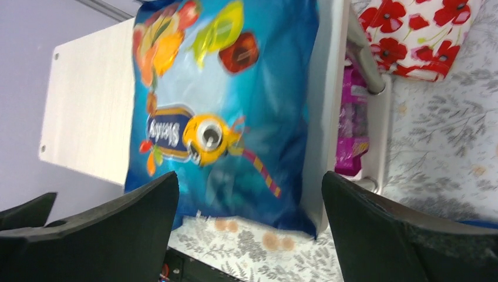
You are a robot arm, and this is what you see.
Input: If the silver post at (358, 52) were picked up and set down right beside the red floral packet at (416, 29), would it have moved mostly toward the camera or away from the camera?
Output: away from the camera
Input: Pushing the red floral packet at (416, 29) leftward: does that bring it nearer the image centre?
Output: yes
